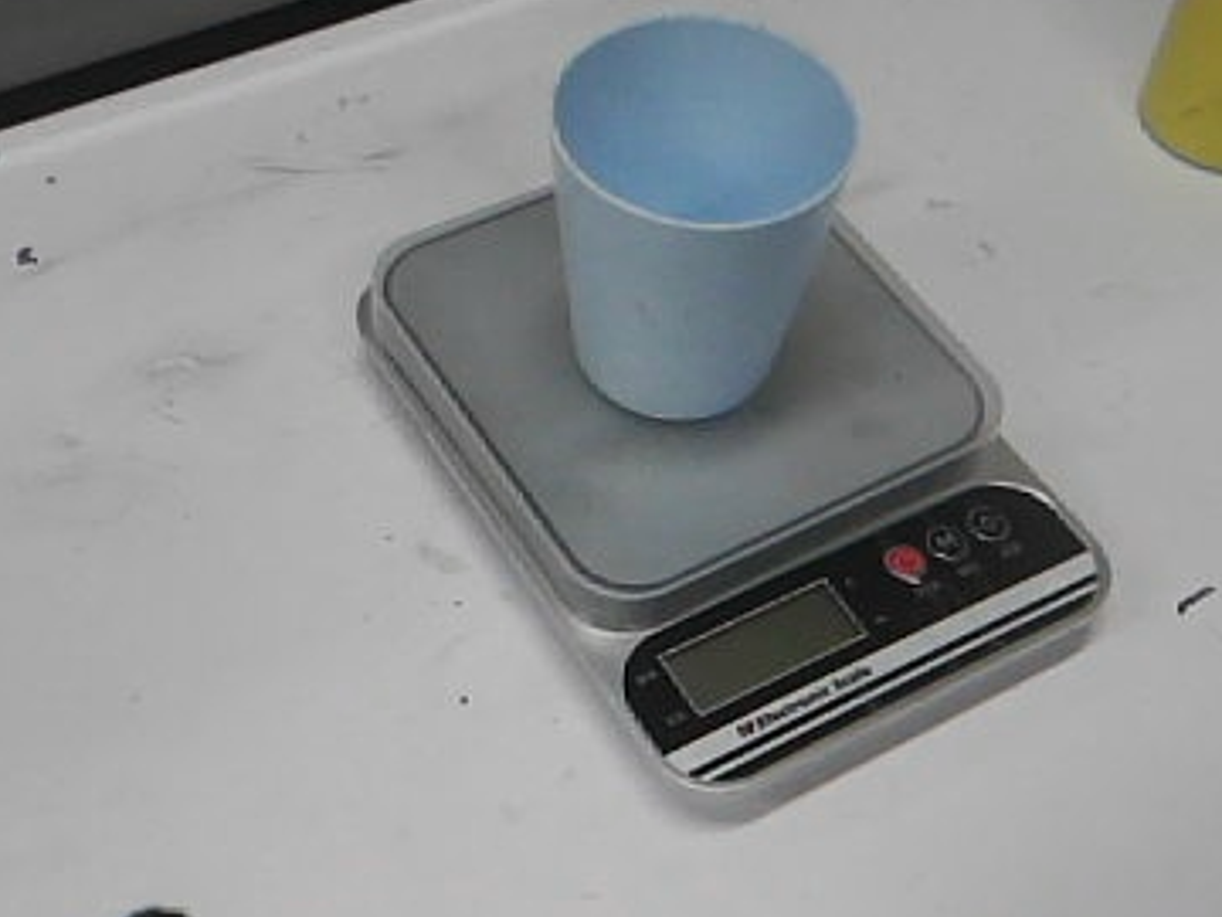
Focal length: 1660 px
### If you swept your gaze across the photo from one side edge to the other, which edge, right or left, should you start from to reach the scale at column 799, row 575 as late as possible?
left

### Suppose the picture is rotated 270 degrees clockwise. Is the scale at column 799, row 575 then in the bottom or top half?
top

